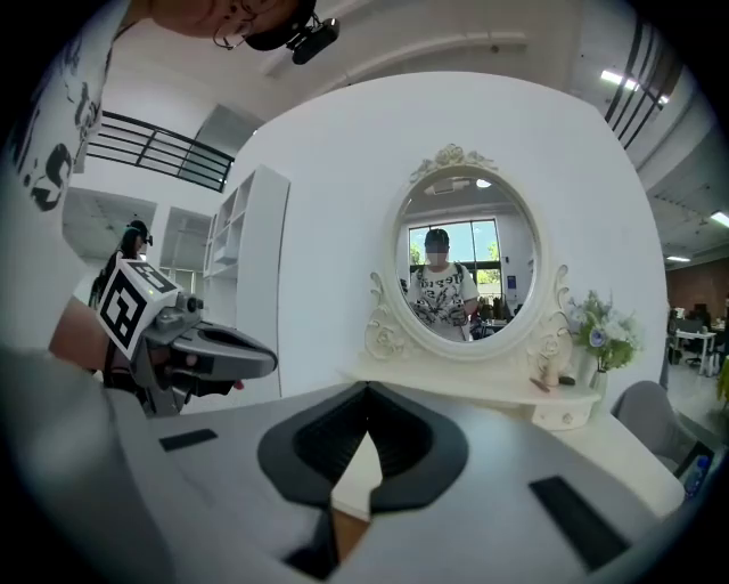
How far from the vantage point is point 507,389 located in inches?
13.09

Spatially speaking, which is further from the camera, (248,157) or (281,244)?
(248,157)

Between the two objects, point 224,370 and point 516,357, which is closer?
point 224,370

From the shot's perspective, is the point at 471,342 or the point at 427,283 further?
the point at 427,283

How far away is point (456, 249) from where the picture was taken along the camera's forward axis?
517mm

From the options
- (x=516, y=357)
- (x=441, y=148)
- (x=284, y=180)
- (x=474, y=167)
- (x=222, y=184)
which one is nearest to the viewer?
(x=516, y=357)

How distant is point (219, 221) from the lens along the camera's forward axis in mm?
1151

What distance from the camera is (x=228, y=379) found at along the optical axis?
0.13 m

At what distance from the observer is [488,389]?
1.161ft

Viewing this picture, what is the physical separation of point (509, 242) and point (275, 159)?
1.85 metres

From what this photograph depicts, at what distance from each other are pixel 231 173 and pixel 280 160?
6.950ft

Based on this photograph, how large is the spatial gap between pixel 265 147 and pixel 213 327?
7.573 feet

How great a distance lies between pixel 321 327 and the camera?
78.9cm

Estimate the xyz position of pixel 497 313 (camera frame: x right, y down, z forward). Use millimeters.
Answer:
(392, 59, 441)

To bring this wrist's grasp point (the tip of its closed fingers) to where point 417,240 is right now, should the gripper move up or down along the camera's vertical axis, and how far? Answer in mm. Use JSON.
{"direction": "up", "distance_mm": 240}

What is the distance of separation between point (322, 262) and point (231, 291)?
107.2 centimetres

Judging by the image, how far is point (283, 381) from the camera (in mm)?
963

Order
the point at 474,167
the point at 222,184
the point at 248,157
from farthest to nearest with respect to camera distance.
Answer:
the point at 222,184 > the point at 248,157 > the point at 474,167

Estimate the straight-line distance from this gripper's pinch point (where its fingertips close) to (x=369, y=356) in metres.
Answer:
0.52

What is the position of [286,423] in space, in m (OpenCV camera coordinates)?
(-0.033, 0.054, 0.057)

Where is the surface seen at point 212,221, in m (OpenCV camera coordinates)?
(-1.504, -0.702, 1.282)

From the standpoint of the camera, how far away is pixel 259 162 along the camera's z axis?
1.45 m

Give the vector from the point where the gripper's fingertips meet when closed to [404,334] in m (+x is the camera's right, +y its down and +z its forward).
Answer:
(0.134, 0.082, 0.439)

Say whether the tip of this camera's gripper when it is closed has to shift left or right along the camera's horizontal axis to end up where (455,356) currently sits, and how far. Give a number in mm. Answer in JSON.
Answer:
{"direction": "right", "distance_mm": 271}

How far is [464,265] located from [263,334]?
42.11 inches

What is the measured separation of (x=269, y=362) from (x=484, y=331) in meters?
0.54

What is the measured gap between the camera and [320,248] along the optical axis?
0.81 meters
